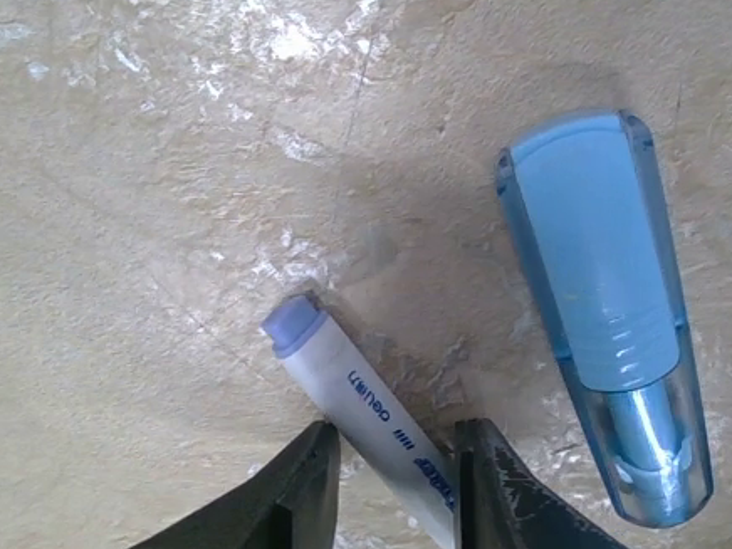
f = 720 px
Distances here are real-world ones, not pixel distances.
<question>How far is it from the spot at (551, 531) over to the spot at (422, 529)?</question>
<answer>7.6 cm</answer>
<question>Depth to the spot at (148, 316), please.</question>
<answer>14.6 cm</answer>
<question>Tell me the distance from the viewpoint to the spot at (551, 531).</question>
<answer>8.5 cm</answer>
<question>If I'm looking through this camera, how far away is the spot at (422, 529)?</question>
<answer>15.6 cm</answer>
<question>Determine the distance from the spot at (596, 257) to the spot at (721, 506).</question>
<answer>7.1 cm</answer>
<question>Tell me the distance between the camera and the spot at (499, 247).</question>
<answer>13.4 cm</answer>
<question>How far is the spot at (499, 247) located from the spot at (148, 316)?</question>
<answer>7.0 cm</answer>
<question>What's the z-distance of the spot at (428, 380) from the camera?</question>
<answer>14.4 cm</answer>
